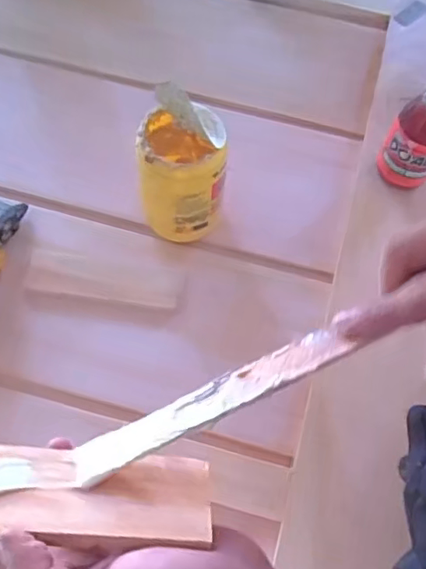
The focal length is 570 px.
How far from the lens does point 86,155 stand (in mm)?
743

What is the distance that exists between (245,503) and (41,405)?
0.234 m

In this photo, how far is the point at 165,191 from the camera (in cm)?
58.8

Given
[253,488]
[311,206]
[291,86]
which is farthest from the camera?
[291,86]

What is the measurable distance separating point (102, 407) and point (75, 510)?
0.349m

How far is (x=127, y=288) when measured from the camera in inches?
25.57

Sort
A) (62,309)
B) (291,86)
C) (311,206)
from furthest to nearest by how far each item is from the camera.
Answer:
(291,86) > (311,206) > (62,309)

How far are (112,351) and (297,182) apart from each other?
31.3cm

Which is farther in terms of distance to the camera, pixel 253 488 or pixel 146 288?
pixel 146 288

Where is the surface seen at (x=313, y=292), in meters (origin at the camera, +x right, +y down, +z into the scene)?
(0.118, 0.010, 0.669)

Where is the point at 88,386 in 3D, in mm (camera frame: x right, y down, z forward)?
(-130, 108, 603)

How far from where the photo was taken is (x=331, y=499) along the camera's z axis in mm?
561

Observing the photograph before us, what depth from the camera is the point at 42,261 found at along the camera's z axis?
66.6cm

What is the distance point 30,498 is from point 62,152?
566 millimetres

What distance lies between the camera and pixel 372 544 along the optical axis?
1.752ft

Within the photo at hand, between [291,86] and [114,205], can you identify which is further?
[291,86]

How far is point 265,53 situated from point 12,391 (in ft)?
1.879

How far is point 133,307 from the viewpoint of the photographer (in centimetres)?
64.4

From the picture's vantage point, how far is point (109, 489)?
0.274 metres

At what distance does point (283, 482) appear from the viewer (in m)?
0.572

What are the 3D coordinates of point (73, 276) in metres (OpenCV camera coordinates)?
(-0.158, -0.009, 0.653)

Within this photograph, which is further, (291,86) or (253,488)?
(291,86)

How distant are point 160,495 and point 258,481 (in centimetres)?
32.0
